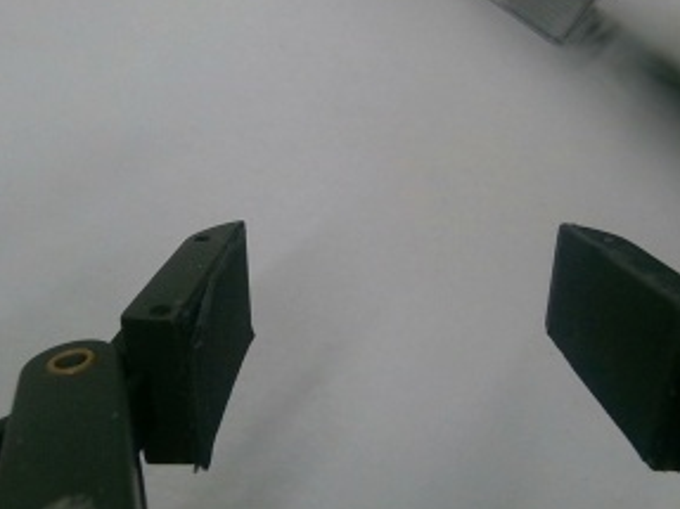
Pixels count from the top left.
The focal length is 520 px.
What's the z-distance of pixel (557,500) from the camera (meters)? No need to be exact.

I'd estimate 0.17 meters.

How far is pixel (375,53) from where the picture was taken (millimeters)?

269 millimeters, roughly.

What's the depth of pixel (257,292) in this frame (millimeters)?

Roughly 176 millimeters from the viewpoint.

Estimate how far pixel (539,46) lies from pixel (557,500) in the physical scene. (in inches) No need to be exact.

About 11 inches.

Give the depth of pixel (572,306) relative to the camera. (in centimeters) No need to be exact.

Maybe 10 centimeters.

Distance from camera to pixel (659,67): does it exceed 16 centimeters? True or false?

true

